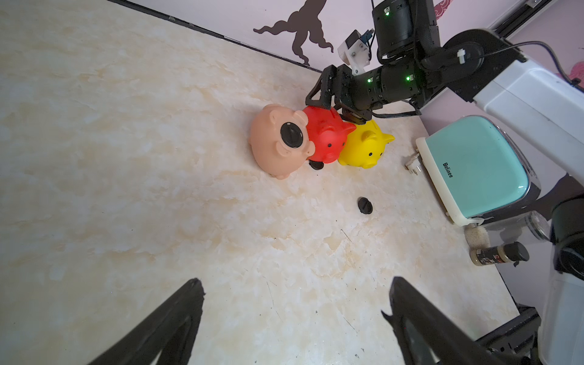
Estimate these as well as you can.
How far off is the spot at (245,203) from the spot at (245,165)?
Options: 2.8 inches | 4.1 inches | 6.0 inches | 8.7 inches
2.8 inches
Is it the spot at (480,262) or the spot at (57,201) that's closer to the camera?
Options: the spot at (57,201) | the spot at (480,262)
the spot at (57,201)
Would you say the spot at (245,165) sits under 40 inches away from the camera?
Options: Yes | No
Yes
Give me the depth of the spot at (523,97).
Options: 8.7 inches | 19.1 inches | 4.0 inches
8.7 inches
